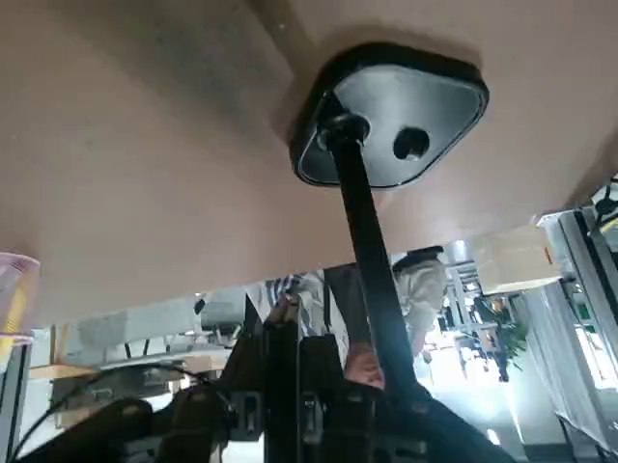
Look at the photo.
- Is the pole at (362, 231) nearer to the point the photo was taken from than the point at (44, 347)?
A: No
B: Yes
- B
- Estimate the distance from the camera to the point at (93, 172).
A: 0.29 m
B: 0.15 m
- A
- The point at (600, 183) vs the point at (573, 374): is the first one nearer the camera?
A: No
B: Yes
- B
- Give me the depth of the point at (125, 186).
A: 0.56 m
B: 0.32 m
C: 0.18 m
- B
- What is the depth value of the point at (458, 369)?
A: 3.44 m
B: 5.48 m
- B
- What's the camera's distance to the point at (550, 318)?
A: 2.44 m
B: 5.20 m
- B
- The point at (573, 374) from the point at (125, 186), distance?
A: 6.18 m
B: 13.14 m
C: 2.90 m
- A
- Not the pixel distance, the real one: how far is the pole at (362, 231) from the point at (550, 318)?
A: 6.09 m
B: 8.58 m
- A
